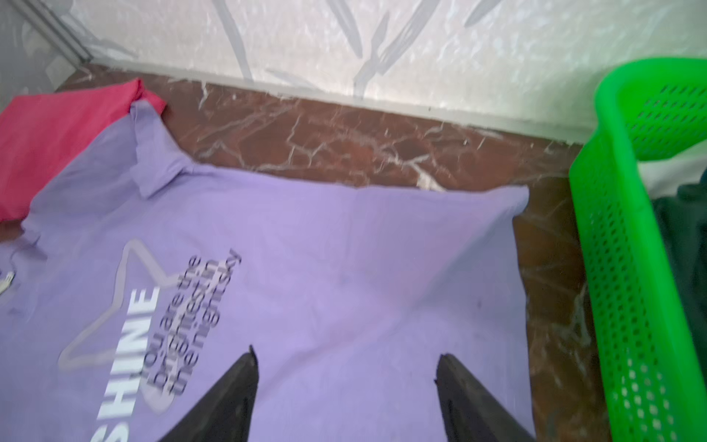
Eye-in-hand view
<question>Depth order question: does the spot at (412, 171) come after the spot at (496, 304) going away from the camera? Answer yes or no.</question>
<answer>yes</answer>
<question>What's the additional depth of the spot at (90, 91) compared with the spot at (345, 399) (mm)? Just the number.</question>
<answer>182</answer>
<question>hey which is further back, the spot at (230, 162) or the spot at (502, 20)</question>
<answer>spot at (230, 162)</answer>
<question>Depth of the spot at (63, 329) from the viewer (mm)? Just the number.</question>
<answer>271</answer>
<question>Tell me the distance between the spot at (502, 20) and the spot at (63, 329). In mm, please. Just the number.</question>
<answer>579</answer>
